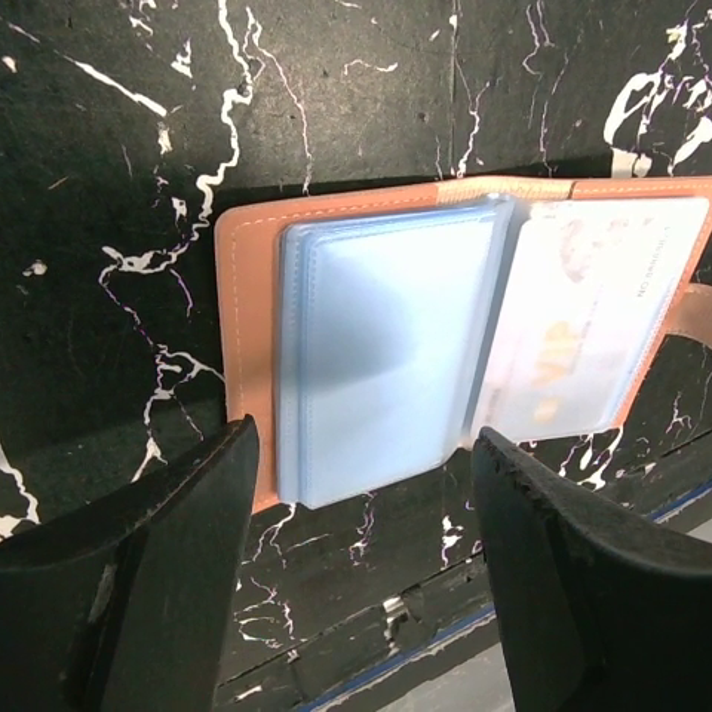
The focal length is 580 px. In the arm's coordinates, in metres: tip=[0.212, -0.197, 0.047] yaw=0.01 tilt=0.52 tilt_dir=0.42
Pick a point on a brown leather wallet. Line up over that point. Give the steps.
Brown leather wallet: at (708, 315)
Going straight down, the gripper lands at: (332, 392)
Error right in the image ≈ 0.136 m
Error up in the image ≈ -0.006 m (measured in the arm's xy plane; from this camera angle, the point appears above the landing spot)
Image right, in the arm's axes = (cos(yaw), sin(yaw)) = (cos(0.01), sin(0.01)) = (1.000, 0.010)
Image up, in the arm's axes = (-sin(yaw), cos(yaw)) = (-0.010, 1.000)
Move = error right × image right + error up × image up = 0.136 × (1.000, 0.010) + (-0.006) × (-0.010, 1.000) = (0.136, -0.005) m
Goal = tip + move = (0.212, -0.197) + (0.136, -0.005) = (0.348, -0.202) m
Distance to move = √(0.136² + (-0.005)²) = 0.136 m
Lined up already (within 0.02 m)? 0.136 ≥ 0.02, so no
